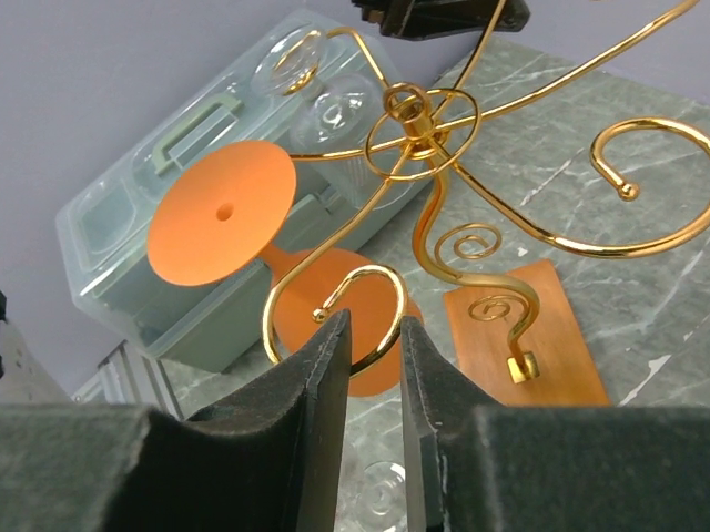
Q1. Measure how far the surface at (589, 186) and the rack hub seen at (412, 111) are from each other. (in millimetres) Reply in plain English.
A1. They're about 396 mm apart.

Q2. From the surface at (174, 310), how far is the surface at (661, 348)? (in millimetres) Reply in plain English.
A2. Estimated: 492 mm.

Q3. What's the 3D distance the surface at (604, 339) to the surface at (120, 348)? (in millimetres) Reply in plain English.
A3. Roughly 669 mm.

